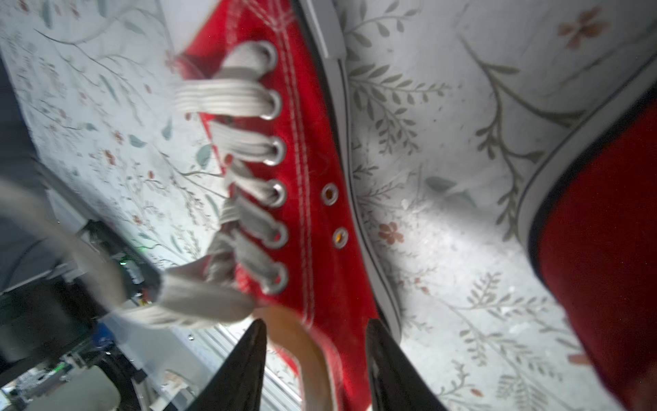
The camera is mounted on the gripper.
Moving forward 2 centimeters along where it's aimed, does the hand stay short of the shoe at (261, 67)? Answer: Yes.
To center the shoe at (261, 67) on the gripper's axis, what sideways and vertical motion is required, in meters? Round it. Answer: left by 0.02 and up by 0.09
